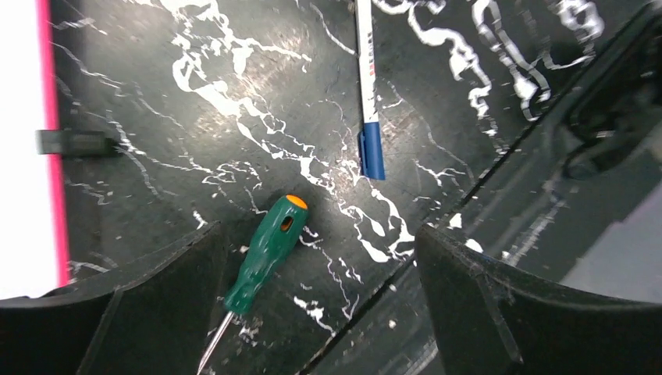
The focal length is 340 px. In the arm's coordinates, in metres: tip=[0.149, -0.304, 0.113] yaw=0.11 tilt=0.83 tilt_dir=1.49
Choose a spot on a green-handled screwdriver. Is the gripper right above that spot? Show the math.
Green-handled screwdriver: at (274, 238)
Spot straight below the gripper: (298, 211)
Error right in the image ≈ -0.016 m
Error up in the image ≈ -0.017 m
Image right, in the arm's axes = (cos(yaw), sin(yaw)) = (cos(0.11), sin(0.11)) = (0.994, 0.110)
Image up, in the arm's axes = (-sin(yaw), cos(yaw)) = (-0.110, 0.994)
Move = error right · image right + error up · image up = -0.016 · (0.994, 0.110) + (-0.017) · (-0.110, 0.994) = (-0.014, -0.019) m
New position = tip + move = (0.149, -0.304) + (-0.014, -0.019) = (0.135, -0.323) m
Length of the move = √((-0.014)² + (-0.019)²) = 0.024 m
Lined up (within 0.02 m)? 0.024 ≥ 0.02, so no
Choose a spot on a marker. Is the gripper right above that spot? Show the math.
Marker: at (368, 137)
Spot straight below the gripper: (298, 211)
Error right in the image ≈ 0.053 m
Error up in the image ≈ 0.050 m
Image right, in the arm's axes = (cos(yaw), sin(yaw)) = (cos(0.11), sin(0.11)) = (0.994, 0.110)
Image up, in the arm's axes = (-sin(yaw), cos(yaw)) = (-0.110, 0.994)
Move = error right · image right + error up · image up = 0.053 · (0.994, 0.110) + 0.050 · (-0.110, 0.994) = (0.047, 0.056) m
New position = tip + move = (0.149, -0.304) + (0.047, 0.056) = (0.196, -0.248) m
Length of the move = √(0.047² + 0.056²) = 0.073 m
Lined up (within 0.02 m)? 0.073 ≥ 0.02, so no
